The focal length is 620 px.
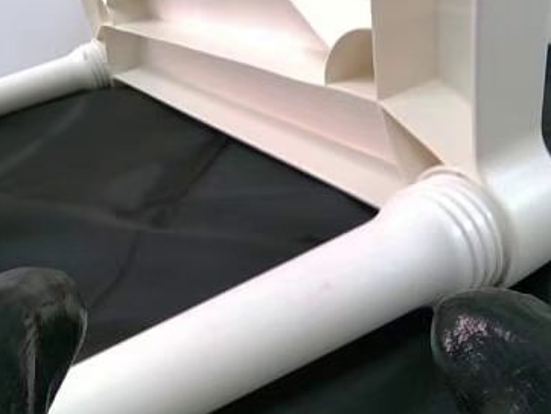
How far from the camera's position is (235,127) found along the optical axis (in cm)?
39.1

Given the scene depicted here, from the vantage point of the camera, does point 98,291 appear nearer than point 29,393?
No

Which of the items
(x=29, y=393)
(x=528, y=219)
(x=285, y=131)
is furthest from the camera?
(x=285, y=131)

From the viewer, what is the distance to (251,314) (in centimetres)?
19.0

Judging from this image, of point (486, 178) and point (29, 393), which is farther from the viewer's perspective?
point (486, 178)

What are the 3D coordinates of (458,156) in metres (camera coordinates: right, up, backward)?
(0.064, 0.018, -0.229)

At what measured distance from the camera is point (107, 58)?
1.778 ft

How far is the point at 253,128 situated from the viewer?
37.6cm

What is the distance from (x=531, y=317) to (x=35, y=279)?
69mm

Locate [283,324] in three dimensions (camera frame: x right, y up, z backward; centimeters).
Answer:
(0.2, -3.6, -19.1)

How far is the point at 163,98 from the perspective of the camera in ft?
1.535

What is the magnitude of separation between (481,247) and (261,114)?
0.191 m

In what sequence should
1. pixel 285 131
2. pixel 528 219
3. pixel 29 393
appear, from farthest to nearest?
pixel 285 131 → pixel 528 219 → pixel 29 393

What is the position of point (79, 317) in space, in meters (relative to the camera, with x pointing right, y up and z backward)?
(-0.032, -0.018, -0.097)

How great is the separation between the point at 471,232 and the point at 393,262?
3.0 centimetres

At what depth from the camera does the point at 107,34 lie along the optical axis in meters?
0.540

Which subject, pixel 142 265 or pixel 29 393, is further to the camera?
pixel 142 265

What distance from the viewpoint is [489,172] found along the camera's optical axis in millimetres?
223

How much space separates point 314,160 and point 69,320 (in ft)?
0.810

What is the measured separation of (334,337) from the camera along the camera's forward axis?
19.7 cm

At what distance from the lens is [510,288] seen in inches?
9.37
